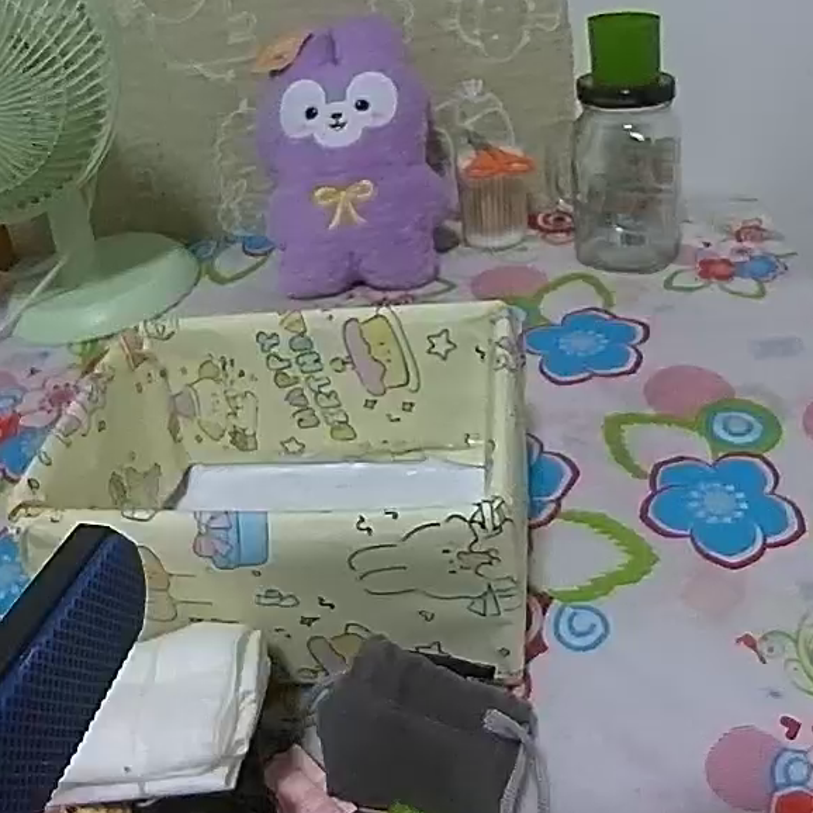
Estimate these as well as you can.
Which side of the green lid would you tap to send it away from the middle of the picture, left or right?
left
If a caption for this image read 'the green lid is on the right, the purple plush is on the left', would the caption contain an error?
no
